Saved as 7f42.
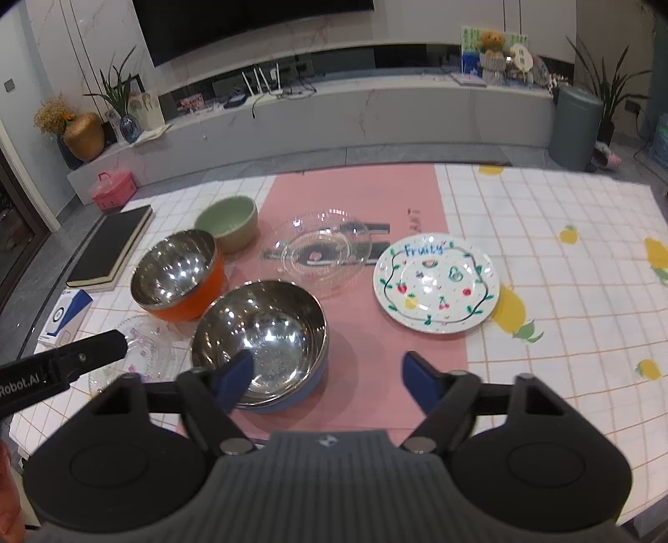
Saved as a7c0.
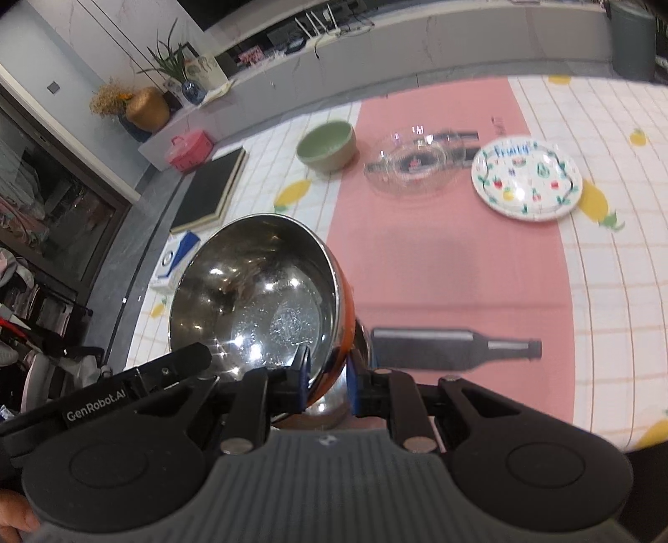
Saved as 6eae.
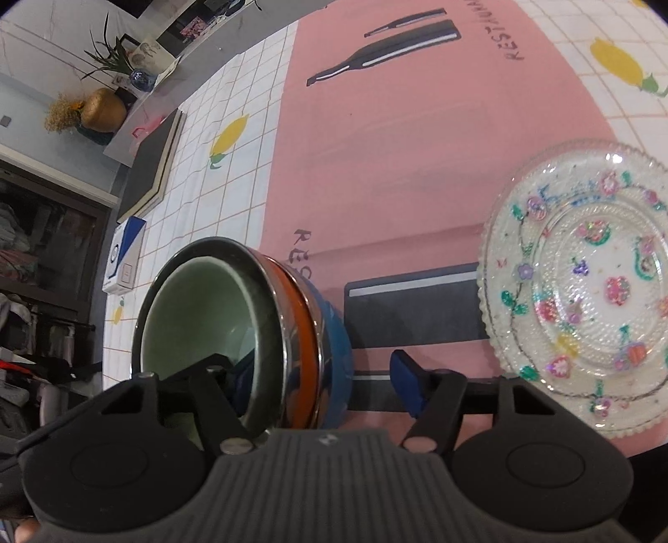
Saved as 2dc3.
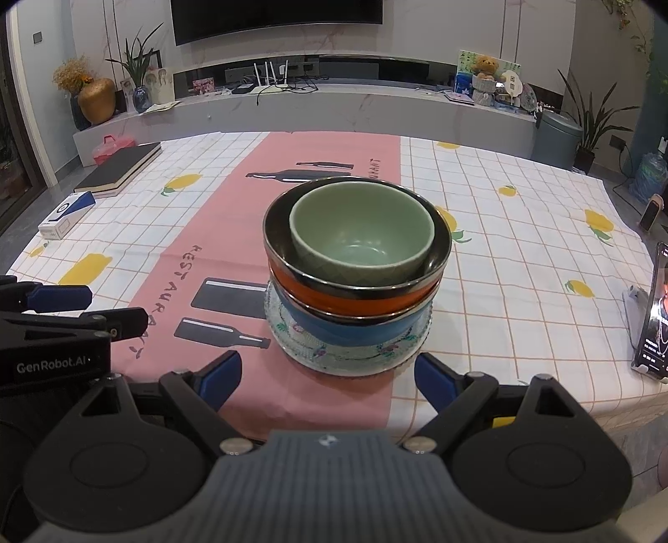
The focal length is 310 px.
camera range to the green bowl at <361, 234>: 0.240 metres
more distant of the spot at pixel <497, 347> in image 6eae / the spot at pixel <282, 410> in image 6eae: the spot at pixel <497, 347> in image 6eae
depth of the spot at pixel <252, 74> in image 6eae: 0.393 metres
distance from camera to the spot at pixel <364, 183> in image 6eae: 0.223 metres
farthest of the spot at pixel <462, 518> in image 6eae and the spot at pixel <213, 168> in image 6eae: the spot at pixel <213, 168> in image 6eae
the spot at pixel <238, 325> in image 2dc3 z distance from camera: 0.289 metres
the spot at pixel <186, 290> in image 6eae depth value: 0.157 metres
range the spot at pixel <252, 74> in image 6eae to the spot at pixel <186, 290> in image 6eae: 0.402 metres
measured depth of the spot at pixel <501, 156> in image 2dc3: 0.570 metres
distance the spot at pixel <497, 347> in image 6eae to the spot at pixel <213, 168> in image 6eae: 0.363 metres
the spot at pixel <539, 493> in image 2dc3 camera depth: 0.037 metres
